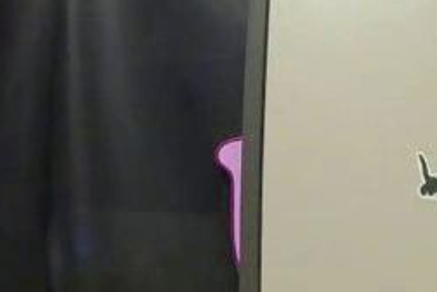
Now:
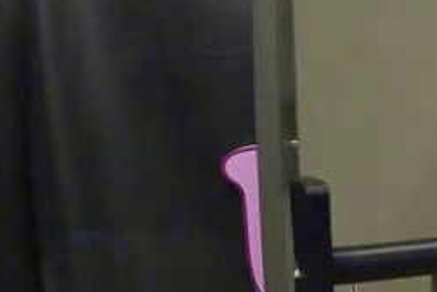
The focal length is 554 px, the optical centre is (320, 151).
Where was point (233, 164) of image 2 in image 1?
[223, 153]
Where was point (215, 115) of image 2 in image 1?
[211, 111]
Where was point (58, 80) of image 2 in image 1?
[79, 72]
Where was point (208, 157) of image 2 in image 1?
[203, 146]
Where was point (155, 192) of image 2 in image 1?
[155, 173]
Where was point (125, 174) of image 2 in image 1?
[130, 157]
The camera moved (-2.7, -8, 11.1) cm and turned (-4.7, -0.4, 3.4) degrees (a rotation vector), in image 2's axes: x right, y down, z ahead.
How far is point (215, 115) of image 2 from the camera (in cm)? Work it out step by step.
In image 1: (211, 111)
Lens distortion: too large to triangulate
Depth ≈ 75.0 cm
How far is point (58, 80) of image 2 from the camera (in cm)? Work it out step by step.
In image 1: (79, 72)
Lens distortion: too large to triangulate
Depth ≈ 74.3 cm
